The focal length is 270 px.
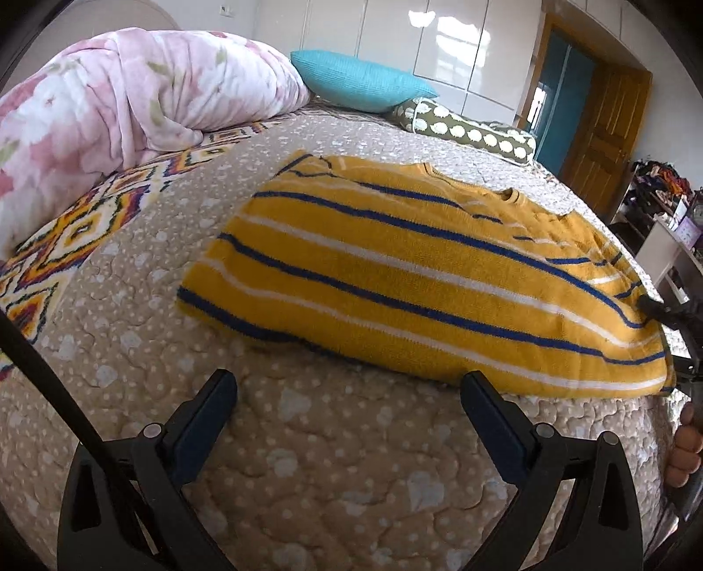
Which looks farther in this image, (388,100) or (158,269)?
(388,100)

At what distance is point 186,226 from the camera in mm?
185

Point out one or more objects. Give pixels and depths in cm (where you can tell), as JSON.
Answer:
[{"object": "patterned blanket", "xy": [66, 233]}, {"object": "teal pillow", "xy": [356, 84], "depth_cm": 57.1}, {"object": "green spotted bolster", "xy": [475, 128], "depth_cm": 58.4}, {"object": "pink floral duvet", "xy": [132, 101]}, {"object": "yellow sweater", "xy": [418, 281], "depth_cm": 12.8}]

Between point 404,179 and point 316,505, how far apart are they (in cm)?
20.2

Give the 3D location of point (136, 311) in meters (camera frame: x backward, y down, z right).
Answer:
(-0.124, 0.009, -0.126)

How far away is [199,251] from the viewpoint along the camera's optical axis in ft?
0.551

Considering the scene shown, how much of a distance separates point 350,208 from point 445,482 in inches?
5.61

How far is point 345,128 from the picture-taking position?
0.502m

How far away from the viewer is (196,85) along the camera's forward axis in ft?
0.942

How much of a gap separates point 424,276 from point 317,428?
0.277 ft

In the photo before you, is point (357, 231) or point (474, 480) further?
point (357, 231)

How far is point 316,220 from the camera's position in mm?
141

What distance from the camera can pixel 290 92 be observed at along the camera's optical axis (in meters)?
0.529

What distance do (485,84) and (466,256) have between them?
2.331 metres

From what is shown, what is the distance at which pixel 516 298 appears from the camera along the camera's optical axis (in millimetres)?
125

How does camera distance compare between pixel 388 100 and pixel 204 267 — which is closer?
pixel 204 267

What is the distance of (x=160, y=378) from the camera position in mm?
100

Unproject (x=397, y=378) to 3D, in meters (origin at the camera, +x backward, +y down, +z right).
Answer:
(-0.123, 0.039, 0.023)
